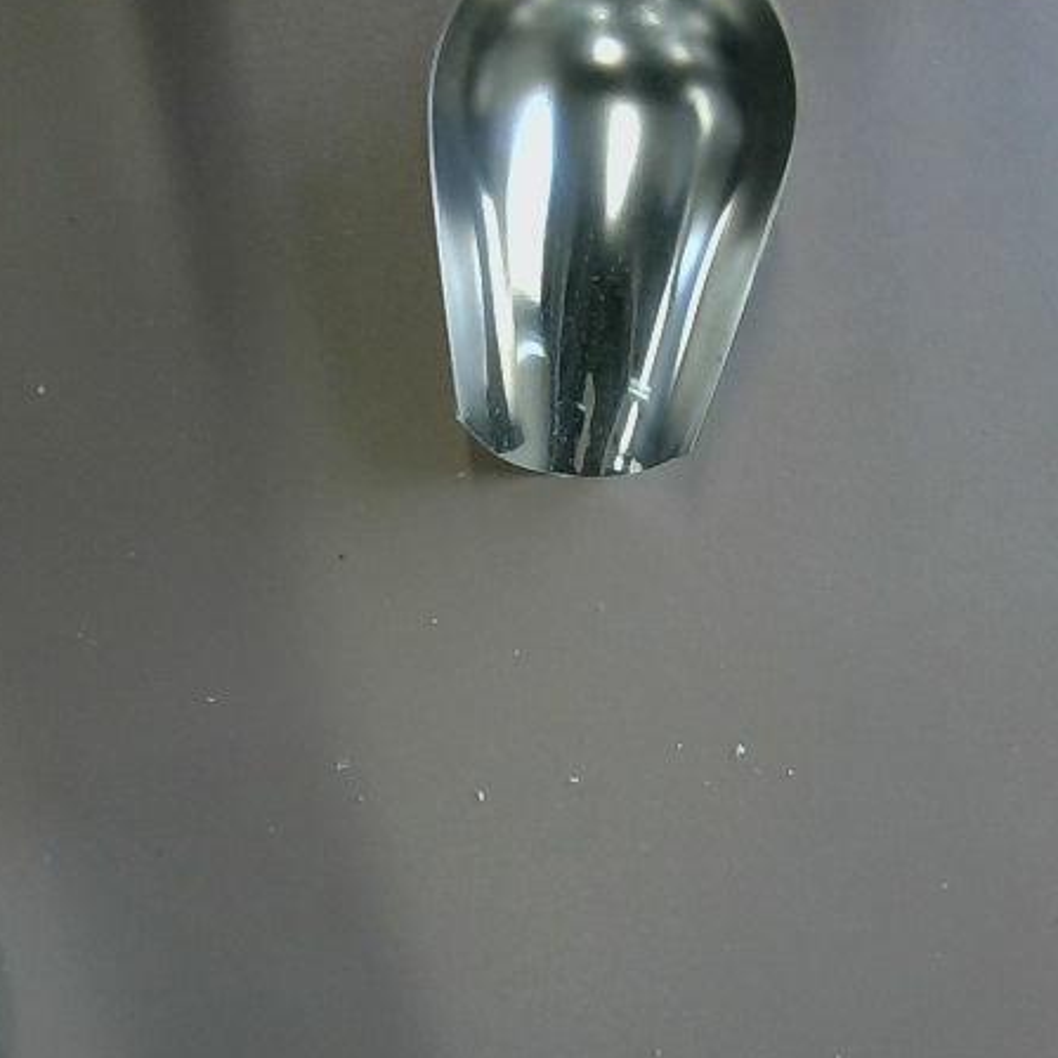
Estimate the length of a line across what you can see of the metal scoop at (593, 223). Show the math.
True size ≈ 9.6 cm
Edges: (433, 223), (771, 223)
Size in the image = 771 - 433 = 338 px
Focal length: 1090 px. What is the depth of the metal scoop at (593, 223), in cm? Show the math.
Depth = focal length * true size / size in the image = 1090 * 9.6 / 338 = 31.0 cm
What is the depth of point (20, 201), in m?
0.313
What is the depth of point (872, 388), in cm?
34.1
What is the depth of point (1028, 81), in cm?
33.8
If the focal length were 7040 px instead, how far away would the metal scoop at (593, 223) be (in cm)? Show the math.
Depth = focal length * true size / size in the image = 7040 * 9.6 / 338 = 200.0 cm
